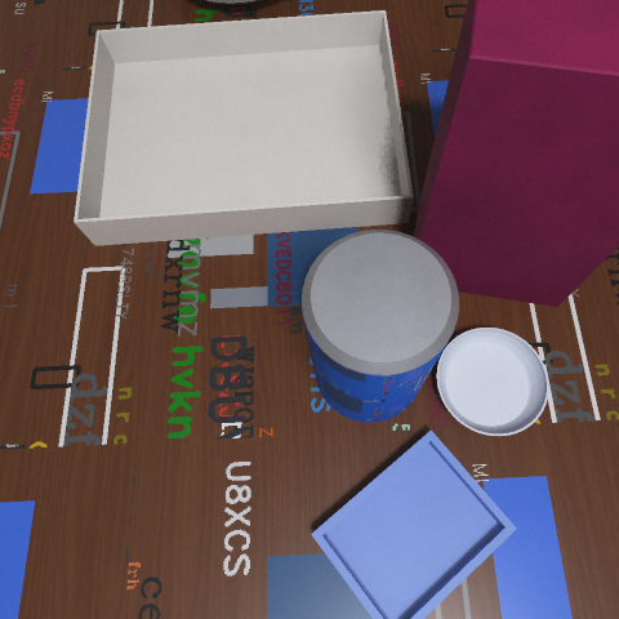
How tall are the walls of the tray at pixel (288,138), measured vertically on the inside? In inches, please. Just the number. 1.2
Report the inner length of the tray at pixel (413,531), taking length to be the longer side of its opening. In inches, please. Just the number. 3.1
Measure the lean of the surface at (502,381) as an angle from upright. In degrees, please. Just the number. 90
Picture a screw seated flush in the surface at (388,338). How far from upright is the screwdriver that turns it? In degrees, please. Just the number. 0
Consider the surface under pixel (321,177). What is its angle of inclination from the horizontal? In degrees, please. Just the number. 0
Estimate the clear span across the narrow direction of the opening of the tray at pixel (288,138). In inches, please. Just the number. 6.3
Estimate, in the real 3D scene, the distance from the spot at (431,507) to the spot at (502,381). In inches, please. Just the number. 3.4
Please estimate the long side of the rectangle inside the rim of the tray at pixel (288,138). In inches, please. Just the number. 8.4
